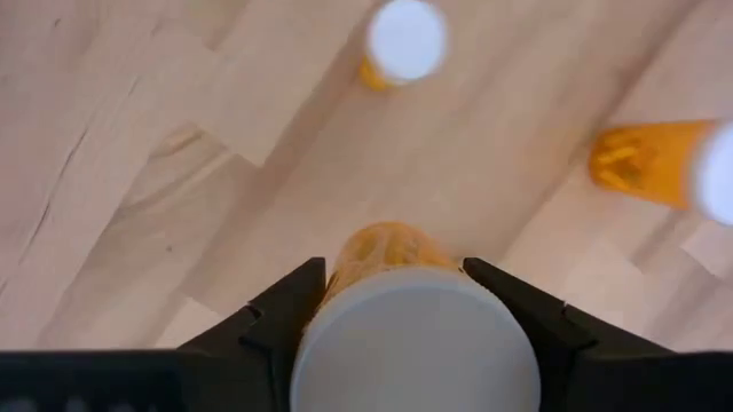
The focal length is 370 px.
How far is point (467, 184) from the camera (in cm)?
20.5
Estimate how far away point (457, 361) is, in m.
0.065
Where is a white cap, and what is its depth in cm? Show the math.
Pixel: (416, 347)
Opposite edges: (302, 339), (527, 339)
Apparent span = 527 - 302 = 225 px
True span ≈ 3.9 cm
Distance = focal length · true span / apparent span = 370 · 3.9 / 225 = 6.4 cm
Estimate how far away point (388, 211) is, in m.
0.203
